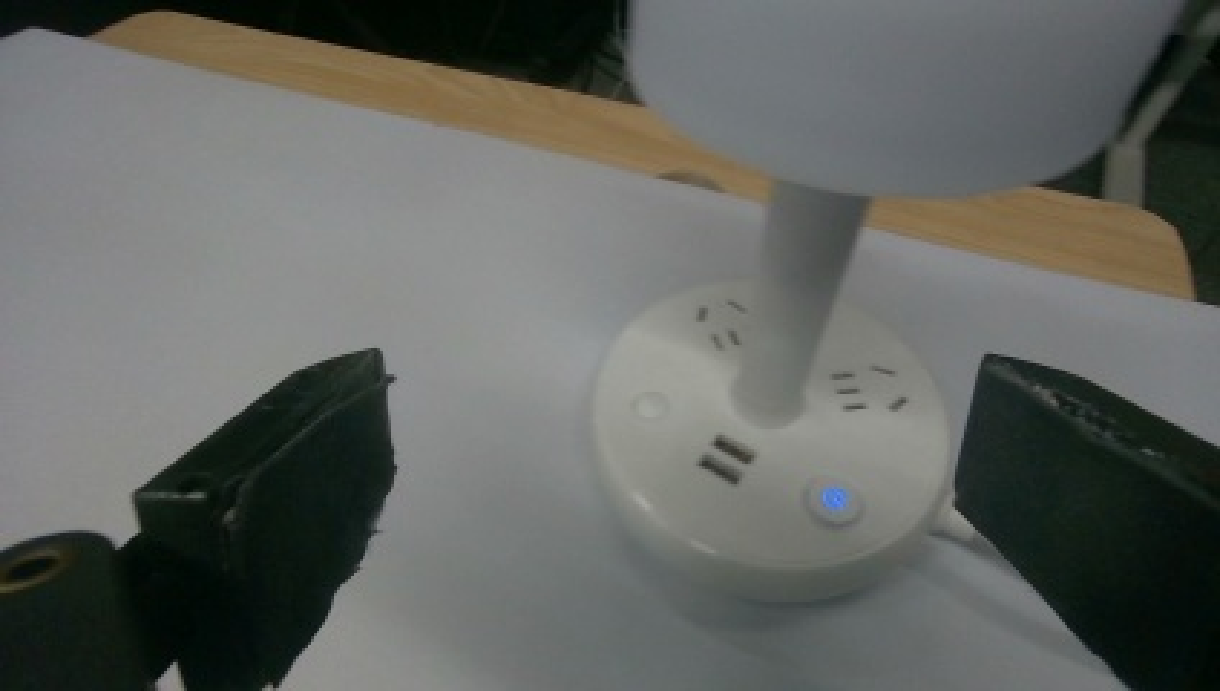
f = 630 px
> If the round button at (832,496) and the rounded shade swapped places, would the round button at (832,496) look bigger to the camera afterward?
yes
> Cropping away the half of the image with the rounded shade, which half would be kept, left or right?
left
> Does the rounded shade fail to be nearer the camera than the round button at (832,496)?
no
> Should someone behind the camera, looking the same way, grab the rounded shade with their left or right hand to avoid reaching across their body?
right
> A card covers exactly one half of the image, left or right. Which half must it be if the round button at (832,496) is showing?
left
